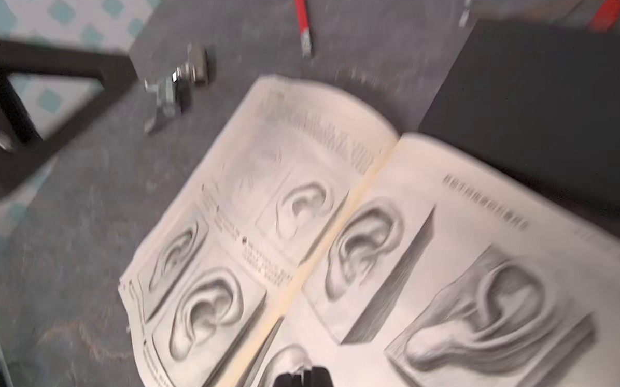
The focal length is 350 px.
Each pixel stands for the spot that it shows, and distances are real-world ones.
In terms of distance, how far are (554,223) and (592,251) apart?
0.02 metres

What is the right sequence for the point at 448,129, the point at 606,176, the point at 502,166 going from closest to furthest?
the point at 606,176 < the point at 502,166 < the point at 448,129

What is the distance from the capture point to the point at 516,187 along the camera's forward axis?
0.22m

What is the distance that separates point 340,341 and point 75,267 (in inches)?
14.53

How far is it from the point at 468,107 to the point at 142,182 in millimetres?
370

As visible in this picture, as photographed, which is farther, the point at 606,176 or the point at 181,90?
the point at 181,90

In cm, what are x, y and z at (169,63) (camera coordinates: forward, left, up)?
(50.2, 20.4, 17.4)

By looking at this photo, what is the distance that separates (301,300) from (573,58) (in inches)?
9.24

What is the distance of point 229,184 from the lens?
320 mm

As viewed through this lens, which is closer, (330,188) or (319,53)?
(330,188)

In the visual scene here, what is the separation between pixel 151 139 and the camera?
454 millimetres

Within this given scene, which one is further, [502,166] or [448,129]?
[448,129]

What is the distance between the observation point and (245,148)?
33.0 centimetres

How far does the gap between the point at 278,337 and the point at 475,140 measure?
18.8cm

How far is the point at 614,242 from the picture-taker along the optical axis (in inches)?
7.90

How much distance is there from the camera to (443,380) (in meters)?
0.20

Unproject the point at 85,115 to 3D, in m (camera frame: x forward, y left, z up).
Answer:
(0.168, 0.110, 0.036)

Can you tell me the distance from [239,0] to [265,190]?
1.034 ft

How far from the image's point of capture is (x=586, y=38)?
0.23 m

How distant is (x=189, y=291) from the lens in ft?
0.92

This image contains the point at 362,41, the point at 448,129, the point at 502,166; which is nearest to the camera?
the point at 502,166

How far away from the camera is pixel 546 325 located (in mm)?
196

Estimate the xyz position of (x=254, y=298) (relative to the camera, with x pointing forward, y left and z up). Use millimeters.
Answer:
(263, 43, -75)
